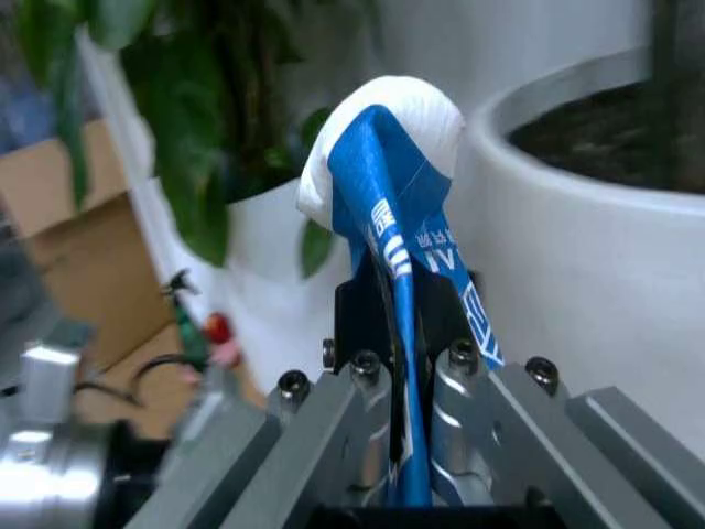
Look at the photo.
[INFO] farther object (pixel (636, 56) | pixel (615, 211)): pixel (636, 56)
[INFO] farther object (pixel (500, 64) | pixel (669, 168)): pixel (500, 64)
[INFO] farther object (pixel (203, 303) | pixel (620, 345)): pixel (203, 303)
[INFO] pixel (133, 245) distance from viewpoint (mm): 1141
